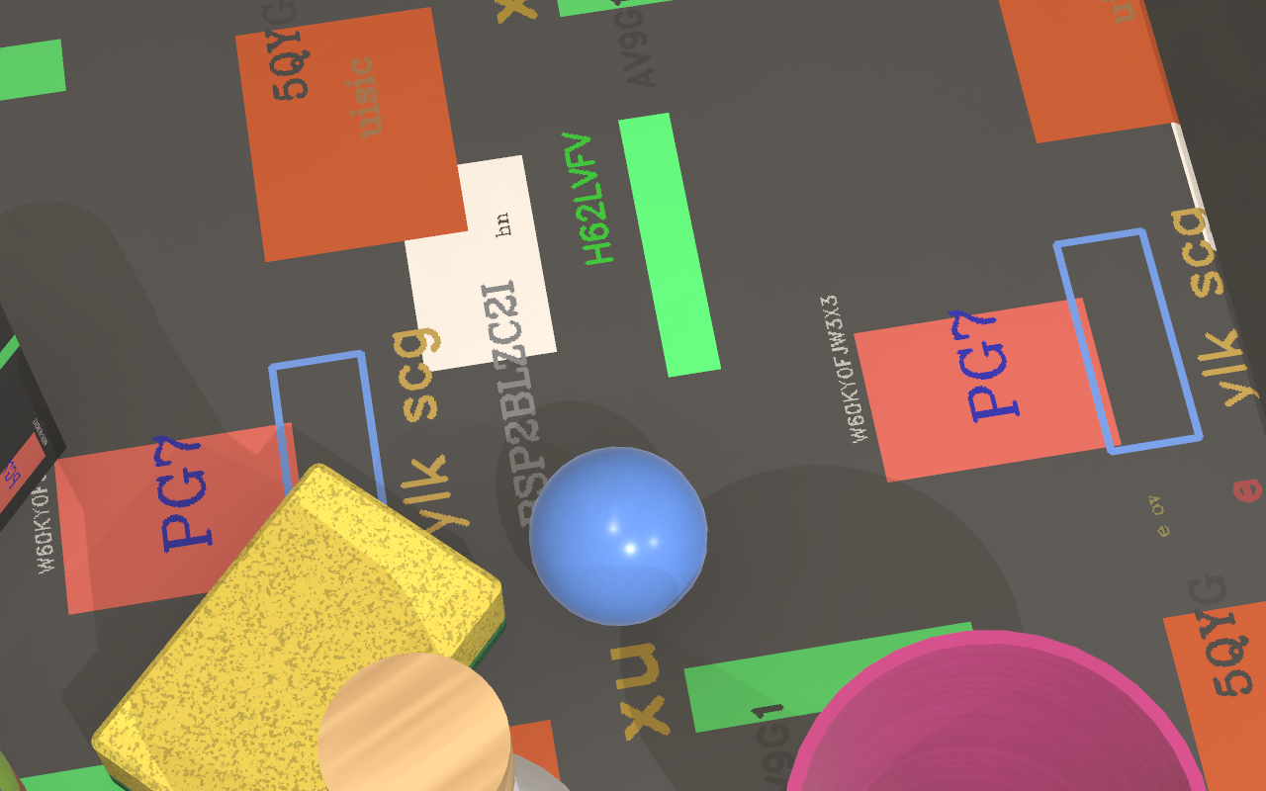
How far is the sponge near <294, 643> from me, looking through this camera?
66.5 centimeters

Find the distance between the ball near <618, 536> and the camera.
66.2 centimeters

How far does the camera sit from the surface at <321, 379>?
72.5 centimeters

Tell which is farther away: the surface at <57, 783> or the surface at <1251, 79>.
The surface at <1251, 79>

Looking at this photo, what's the depth of the surface at <916, 636>?
69.5 centimeters

